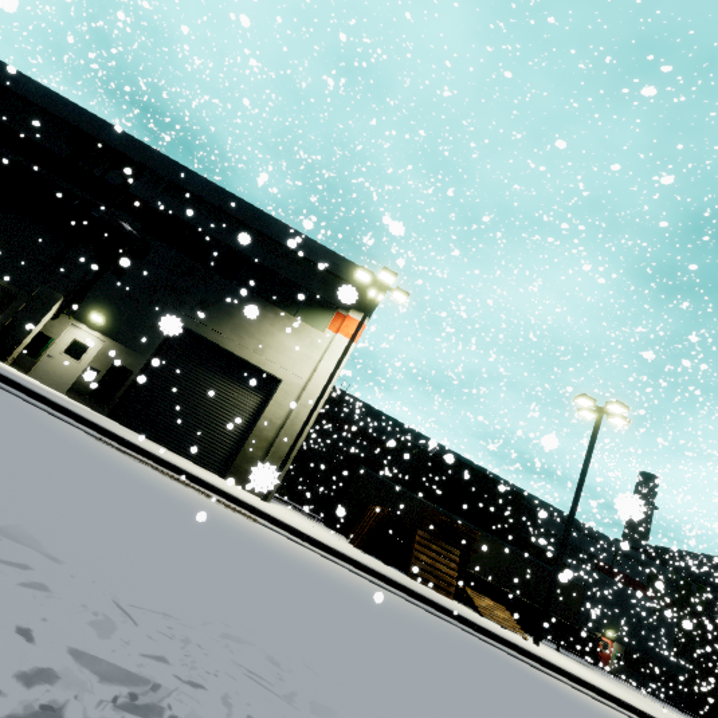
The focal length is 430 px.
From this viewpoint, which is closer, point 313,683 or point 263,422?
point 313,683

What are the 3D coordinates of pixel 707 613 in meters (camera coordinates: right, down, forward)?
(36.97, 26.93, 45.39)

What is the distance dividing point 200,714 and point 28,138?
80.0 ft

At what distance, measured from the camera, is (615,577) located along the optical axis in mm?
41998

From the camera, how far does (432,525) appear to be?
57.5 feet

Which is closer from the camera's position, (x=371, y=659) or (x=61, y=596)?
(x=61, y=596)

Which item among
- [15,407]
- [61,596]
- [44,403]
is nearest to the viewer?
[61,596]

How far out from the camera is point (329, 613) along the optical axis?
495 cm

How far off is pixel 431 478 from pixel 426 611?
867 inches

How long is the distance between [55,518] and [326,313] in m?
16.6

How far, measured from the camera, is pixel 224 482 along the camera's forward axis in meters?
14.4

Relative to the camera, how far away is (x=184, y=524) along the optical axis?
5662 millimetres

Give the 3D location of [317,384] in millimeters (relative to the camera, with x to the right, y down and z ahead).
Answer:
(-1753, 1053, 18307)

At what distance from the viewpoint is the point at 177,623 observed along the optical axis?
2.63m

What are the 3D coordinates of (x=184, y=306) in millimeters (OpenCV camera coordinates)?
(-7350, -2238, 18233)

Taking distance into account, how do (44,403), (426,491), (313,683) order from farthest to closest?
(426,491)
(44,403)
(313,683)

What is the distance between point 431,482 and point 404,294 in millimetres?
18686

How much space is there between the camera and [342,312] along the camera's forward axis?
19.6 m

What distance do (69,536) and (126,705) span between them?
185cm

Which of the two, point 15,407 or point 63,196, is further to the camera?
point 63,196

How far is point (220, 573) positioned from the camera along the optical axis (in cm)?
422

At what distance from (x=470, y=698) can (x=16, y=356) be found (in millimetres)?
18809

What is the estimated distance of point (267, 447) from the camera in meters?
17.4
